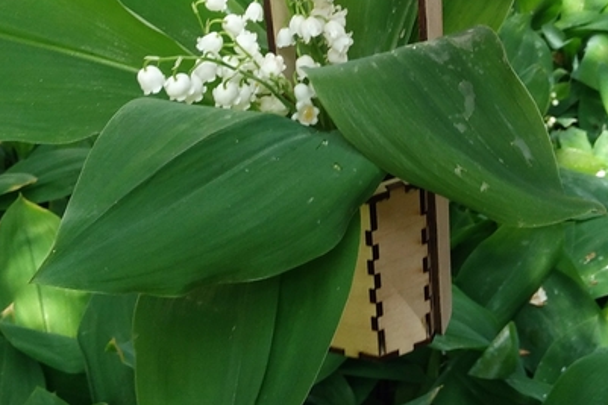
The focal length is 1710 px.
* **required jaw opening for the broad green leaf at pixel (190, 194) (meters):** 0.054
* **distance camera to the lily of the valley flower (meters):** 0.581
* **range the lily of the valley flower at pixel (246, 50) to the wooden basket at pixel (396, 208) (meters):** 0.074
